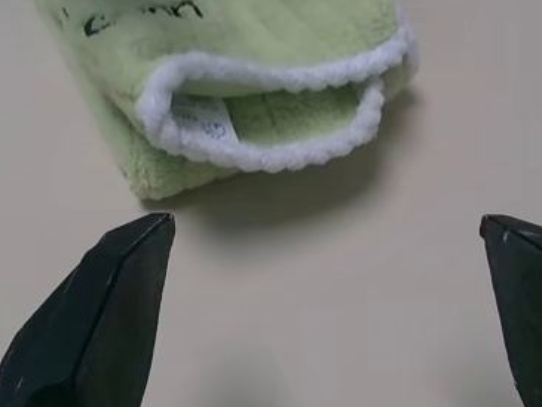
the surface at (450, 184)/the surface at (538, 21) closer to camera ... The surface at (450, 184).
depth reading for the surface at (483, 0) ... 31.9 centimetres.
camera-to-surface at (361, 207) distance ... 23.8 centimetres.
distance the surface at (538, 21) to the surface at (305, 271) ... 20.5 centimetres.
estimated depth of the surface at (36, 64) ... 25.7 centimetres.
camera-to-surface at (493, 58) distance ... 29.6 centimetres.
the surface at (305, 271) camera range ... 22.0 centimetres.
